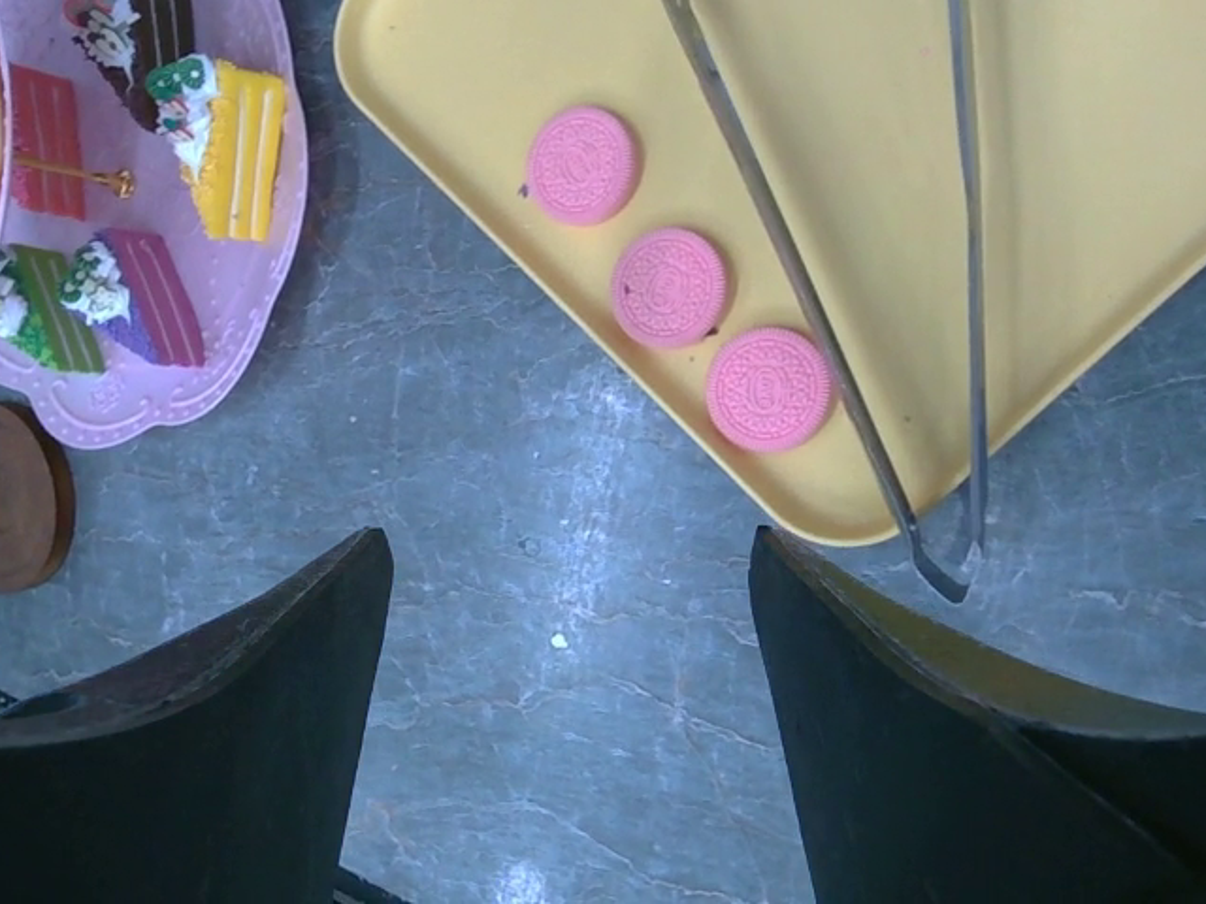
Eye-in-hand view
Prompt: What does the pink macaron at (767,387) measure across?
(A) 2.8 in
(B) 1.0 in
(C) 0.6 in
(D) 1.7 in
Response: D

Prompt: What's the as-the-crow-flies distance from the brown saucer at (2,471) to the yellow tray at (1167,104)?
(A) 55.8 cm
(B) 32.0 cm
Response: A

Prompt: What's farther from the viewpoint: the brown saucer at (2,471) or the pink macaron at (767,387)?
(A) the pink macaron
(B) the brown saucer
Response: B

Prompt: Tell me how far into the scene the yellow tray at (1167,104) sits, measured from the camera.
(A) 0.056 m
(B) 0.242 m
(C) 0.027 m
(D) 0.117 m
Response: B

